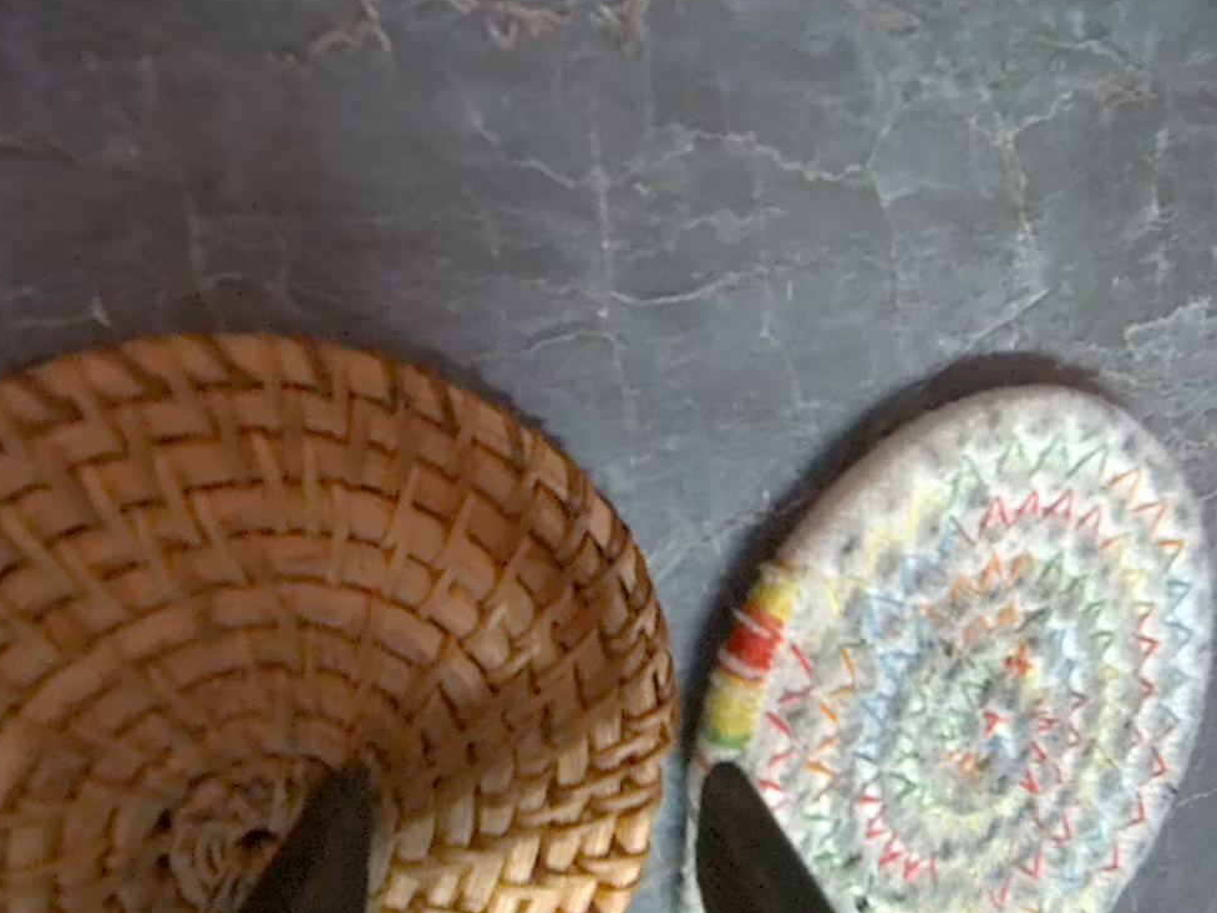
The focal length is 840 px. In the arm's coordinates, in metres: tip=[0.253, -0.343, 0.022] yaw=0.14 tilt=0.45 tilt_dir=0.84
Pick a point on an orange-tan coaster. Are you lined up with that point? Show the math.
Orange-tan coaster: at (146, 705)
Going straight down, the gripper lands at: (496, 763)
Error right in the image ≈ -0.038 m
Error up in the image ≈ 0.015 m
Image right, in the arm's axes = (cos(yaw), sin(yaw)) = (cos(0.14), sin(0.14)) = (0.990, 0.140)
Image up, in the arm's axes = (-sin(yaw), cos(yaw)) = (-0.140, 0.990)
Move = error right · image right + error up · image up = -0.038 · (0.990, 0.140) + 0.015 · (-0.140, 0.990) = (-0.040, 0.010) m
New position = tip + move = (0.253, -0.343) + (-0.040, 0.010) = (0.213, -0.333) m
Distance to move = √((-0.040)² + 0.010²) = 0.041 m
Lined up (within 0.02 m)? 0.041 ≥ 0.02, so no
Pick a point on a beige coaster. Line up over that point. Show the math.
Beige coaster: at (962, 693)
Going straight down, the gripper lands at: (496, 763)
Error right in the image ≈ 0.074 m
Error up in the image ≈ -0.006 m (as if seen from straight overhead; perspective puts the point's pixel above the landing spot)
Image right, in the arm's axes = (cos(yaw), sin(yaw)) = (cos(0.14), sin(0.14)) = (0.990, 0.140)
Image up, in the arm's axes = (-sin(yaw), cos(yaw)) = (-0.140, 0.990)
Move = error right · image right + error up · image up = 0.074 · (0.990, 0.140) + (-0.006) · (-0.140, 0.990) = (0.074, 0.004) m
New position = tip + move = (0.253, -0.343) + (0.074, 0.004) = (0.327, -0.339) m
Distance to move = √(0.074² + 0.004²) = 0.074 m
Lined up to begin with (within 0.02 m)? 0.074 ≥ 0.02, so no
